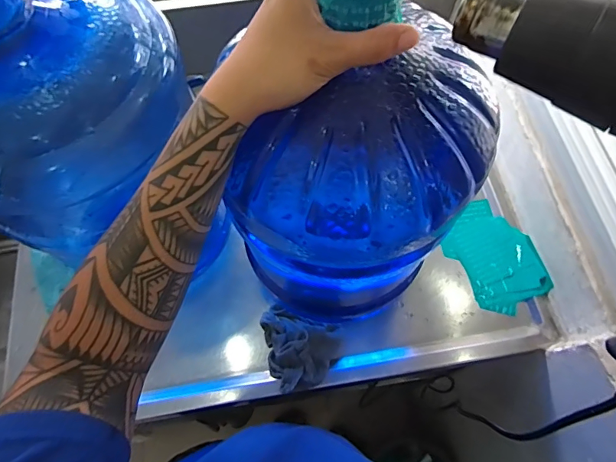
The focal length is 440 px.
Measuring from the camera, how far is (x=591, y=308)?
21.17 inches

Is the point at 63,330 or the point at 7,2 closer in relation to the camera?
the point at 63,330

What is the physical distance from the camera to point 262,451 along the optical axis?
16.61 inches

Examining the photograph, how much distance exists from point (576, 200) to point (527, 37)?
15.59 inches

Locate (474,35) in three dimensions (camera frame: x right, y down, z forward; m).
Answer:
(0.103, -0.121, 0.269)

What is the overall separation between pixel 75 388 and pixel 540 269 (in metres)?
0.604

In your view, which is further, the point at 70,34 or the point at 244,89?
the point at 70,34

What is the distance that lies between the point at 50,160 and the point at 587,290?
60.6cm

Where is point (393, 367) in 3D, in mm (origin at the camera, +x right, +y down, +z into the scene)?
(120, 192, 612)

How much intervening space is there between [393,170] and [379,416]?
1.159m

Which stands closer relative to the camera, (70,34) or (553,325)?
(70,34)

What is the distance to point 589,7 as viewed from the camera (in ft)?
0.746

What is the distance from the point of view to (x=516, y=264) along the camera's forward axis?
0.647 meters

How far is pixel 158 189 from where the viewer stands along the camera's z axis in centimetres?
29.2

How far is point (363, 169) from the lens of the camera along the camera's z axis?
31.6 centimetres

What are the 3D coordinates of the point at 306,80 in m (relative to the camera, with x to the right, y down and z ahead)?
(-0.001, -0.097, 0.281)

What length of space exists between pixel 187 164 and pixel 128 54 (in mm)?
149

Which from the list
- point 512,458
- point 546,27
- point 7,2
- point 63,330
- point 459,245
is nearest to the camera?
point 546,27

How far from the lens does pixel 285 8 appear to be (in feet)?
0.883

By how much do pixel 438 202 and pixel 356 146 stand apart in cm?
8.4

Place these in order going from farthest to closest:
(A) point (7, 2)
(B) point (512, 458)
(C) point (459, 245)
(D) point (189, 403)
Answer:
(B) point (512, 458)
(C) point (459, 245)
(D) point (189, 403)
(A) point (7, 2)

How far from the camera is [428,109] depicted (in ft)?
1.036

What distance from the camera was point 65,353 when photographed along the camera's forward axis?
0.295 metres
